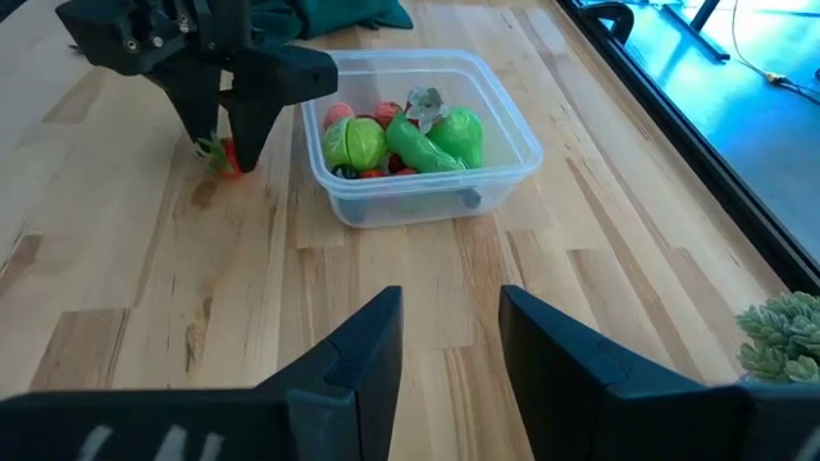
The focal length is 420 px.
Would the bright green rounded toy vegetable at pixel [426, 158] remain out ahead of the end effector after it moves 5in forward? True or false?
true
